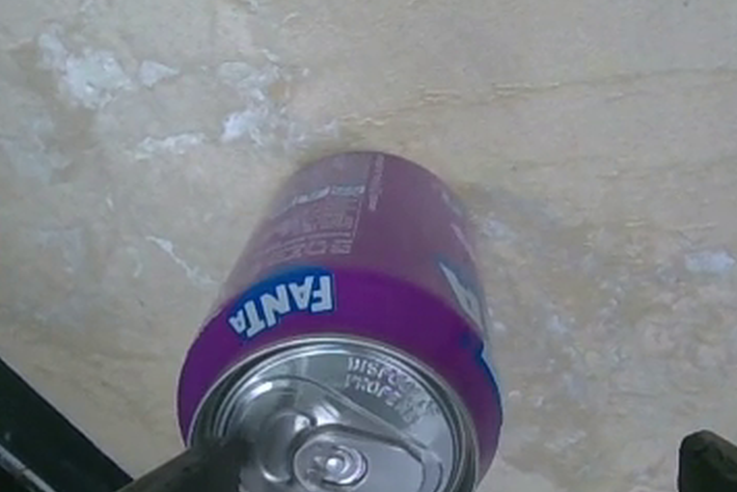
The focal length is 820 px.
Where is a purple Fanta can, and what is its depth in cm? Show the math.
Location: (341, 358)
Edge pixels: (179, 395), (487, 339)
Apparent span = sqrt((487 - 179)^2 + (395 - 339)^2) = 313 px
Real span ≈ 5.9 cm
Distance from the camera = focal length * real span / apparent span = 820 * 5.9 / 313 = 15.5 cm
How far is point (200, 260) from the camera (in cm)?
25.2
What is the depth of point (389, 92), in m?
0.232
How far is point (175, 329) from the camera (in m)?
0.263
